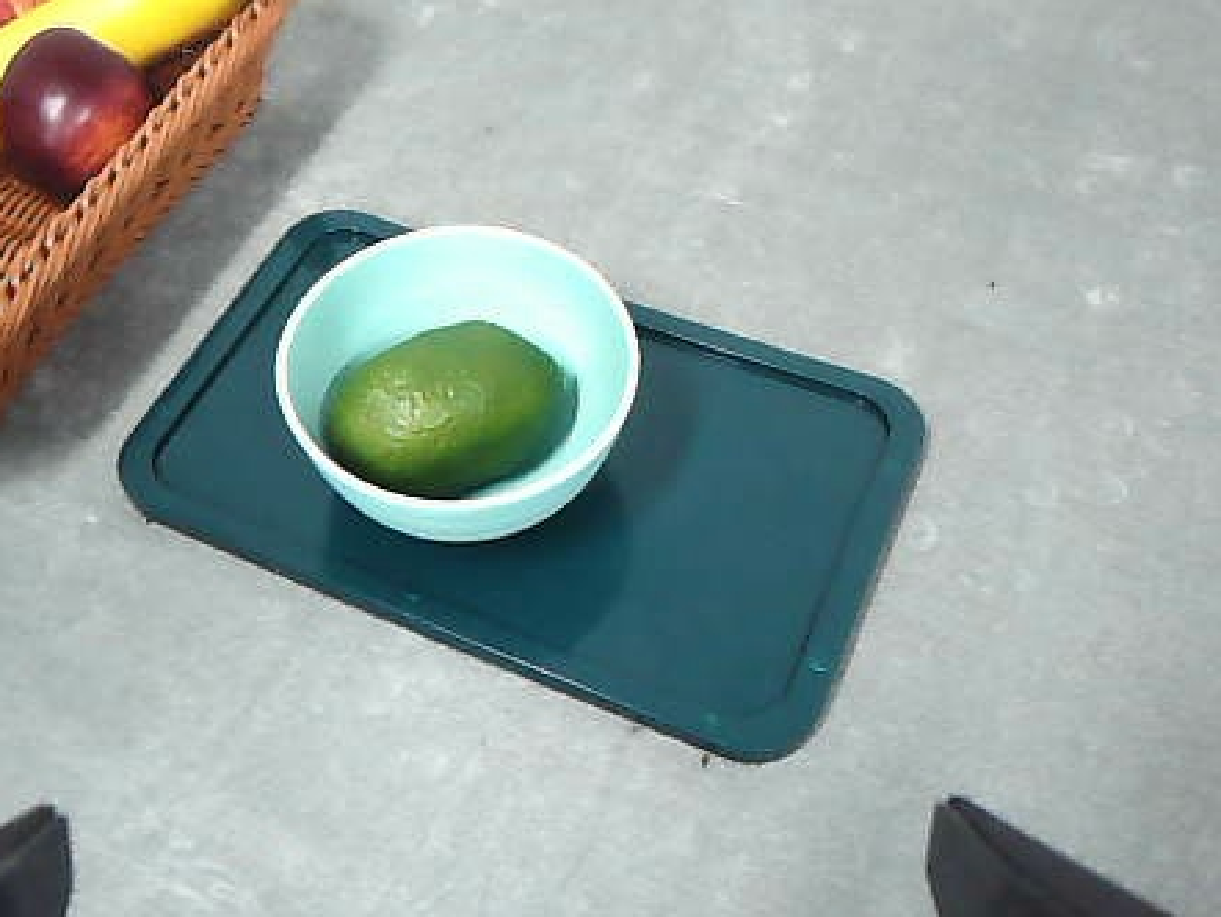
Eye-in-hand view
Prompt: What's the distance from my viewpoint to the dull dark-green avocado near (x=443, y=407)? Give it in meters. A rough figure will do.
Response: Approx. 0.41 meters

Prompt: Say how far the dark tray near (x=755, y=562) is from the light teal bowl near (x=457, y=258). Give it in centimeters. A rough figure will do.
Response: Approx. 15 centimeters

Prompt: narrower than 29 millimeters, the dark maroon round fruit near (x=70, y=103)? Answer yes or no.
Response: No

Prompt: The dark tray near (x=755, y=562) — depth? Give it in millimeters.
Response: Approx. 436 millimeters

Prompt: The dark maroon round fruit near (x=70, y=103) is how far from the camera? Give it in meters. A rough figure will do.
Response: Approx. 0.48 meters

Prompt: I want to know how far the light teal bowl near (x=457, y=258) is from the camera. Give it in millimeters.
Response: Approx. 447 millimeters

